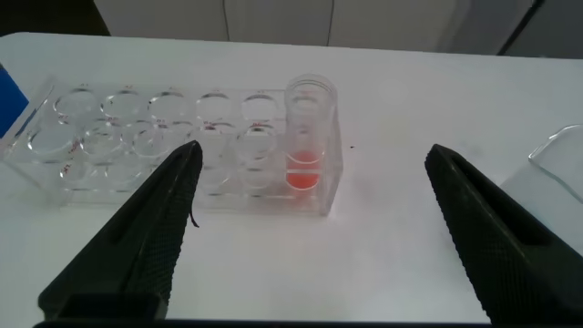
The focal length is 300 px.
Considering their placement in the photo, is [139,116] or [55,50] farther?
[55,50]

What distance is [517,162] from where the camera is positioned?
29.5cm

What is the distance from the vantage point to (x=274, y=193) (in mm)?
254

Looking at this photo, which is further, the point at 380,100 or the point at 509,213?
the point at 380,100

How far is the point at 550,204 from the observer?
0.173 meters

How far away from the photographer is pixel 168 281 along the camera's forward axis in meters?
0.088

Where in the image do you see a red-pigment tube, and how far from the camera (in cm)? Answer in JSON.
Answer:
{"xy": [308, 137], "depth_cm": 21.7}

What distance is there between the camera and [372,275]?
0.745 feet

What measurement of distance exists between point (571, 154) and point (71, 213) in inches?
14.27

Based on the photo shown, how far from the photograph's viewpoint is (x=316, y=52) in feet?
1.270

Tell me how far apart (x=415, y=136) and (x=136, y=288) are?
11.87 inches

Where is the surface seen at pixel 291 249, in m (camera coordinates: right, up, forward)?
(0.004, -0.069, 0.237)

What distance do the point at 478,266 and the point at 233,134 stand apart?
17.3cm

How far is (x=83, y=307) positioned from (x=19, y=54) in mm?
462

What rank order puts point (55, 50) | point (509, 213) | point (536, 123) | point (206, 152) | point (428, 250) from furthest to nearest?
point (55, 50)
point (536, 123)
point (428, 250)
point (206, 152)
point (509, 213)

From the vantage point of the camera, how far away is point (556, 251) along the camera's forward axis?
73 mm

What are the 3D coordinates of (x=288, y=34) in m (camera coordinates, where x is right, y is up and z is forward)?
(0.009, 0.502, 1.146)

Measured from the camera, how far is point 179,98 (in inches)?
9.36
